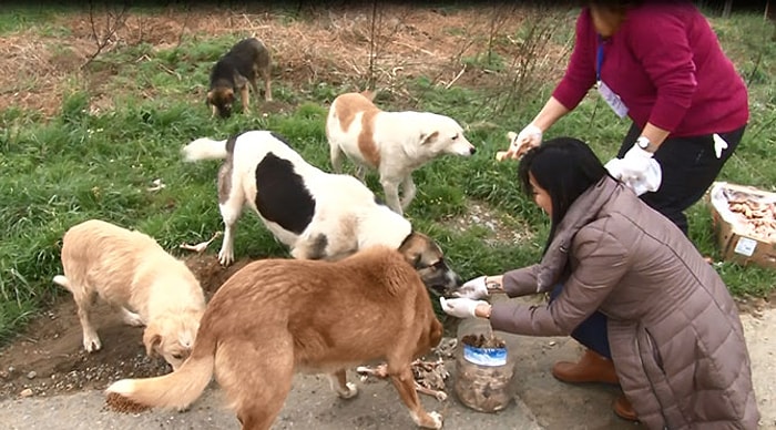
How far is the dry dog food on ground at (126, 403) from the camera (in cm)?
332.6
